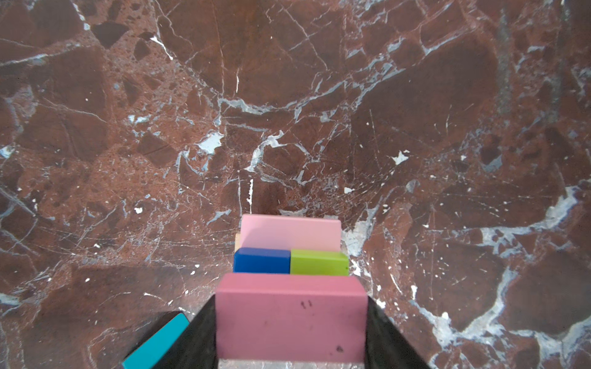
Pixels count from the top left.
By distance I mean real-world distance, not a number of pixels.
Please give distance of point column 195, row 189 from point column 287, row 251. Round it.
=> approx 0.10 m
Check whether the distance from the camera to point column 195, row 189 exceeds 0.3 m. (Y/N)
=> N.
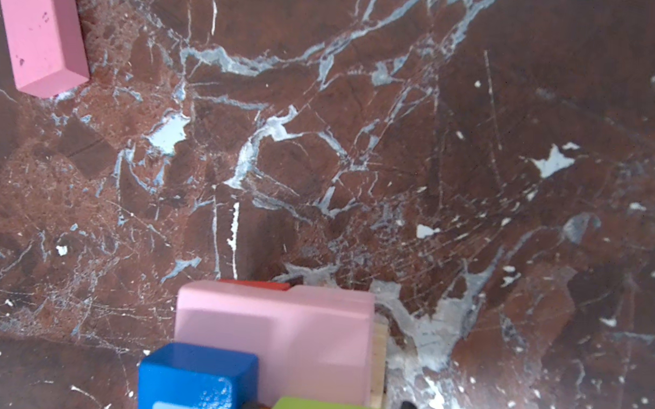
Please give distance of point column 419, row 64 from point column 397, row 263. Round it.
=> approx 0.07 m
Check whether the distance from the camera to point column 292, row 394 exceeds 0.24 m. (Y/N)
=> N.
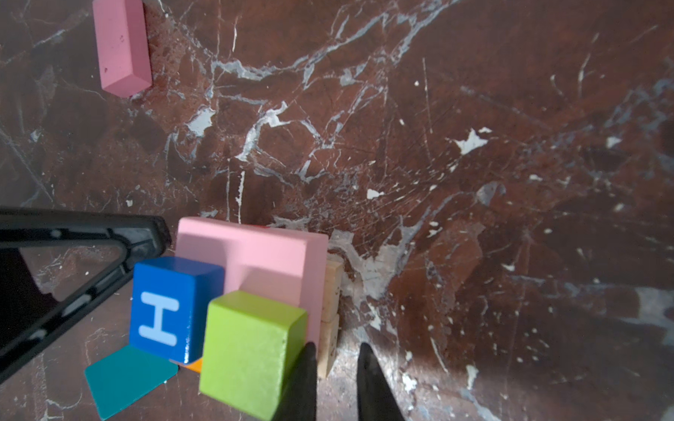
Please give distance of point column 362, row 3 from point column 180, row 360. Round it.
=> approx 0.17 m
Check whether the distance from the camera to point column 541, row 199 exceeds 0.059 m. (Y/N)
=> Y.
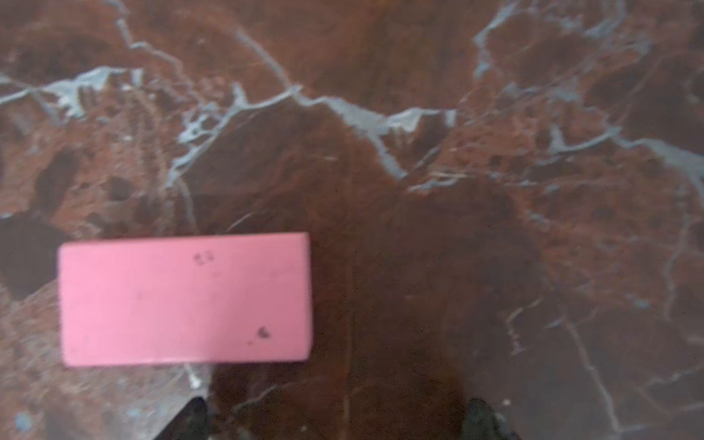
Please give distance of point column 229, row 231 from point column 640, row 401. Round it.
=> approx 0.12 m
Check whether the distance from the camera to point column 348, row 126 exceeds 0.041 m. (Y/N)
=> Y.
